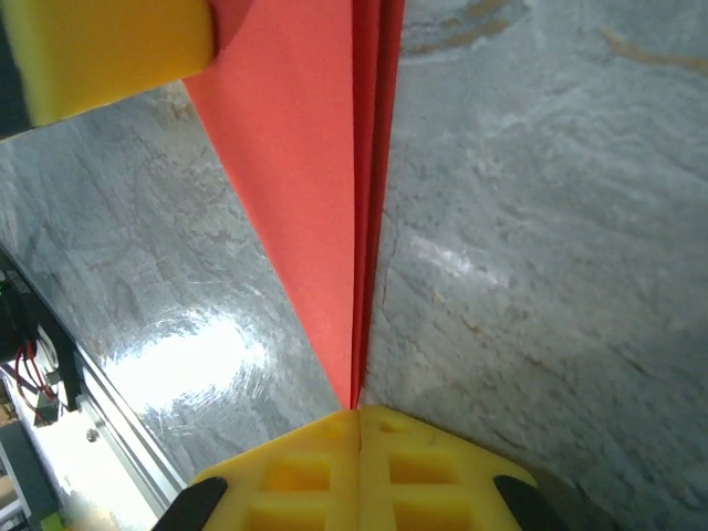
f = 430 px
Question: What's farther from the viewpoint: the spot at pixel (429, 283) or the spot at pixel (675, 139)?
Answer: The spot at pixel (429, 283).

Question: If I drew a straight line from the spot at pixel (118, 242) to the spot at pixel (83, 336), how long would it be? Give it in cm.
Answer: Approximately 12.6 centimeters.

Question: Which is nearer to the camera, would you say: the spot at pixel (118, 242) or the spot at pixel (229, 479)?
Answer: The spot at pixel (229, 479).

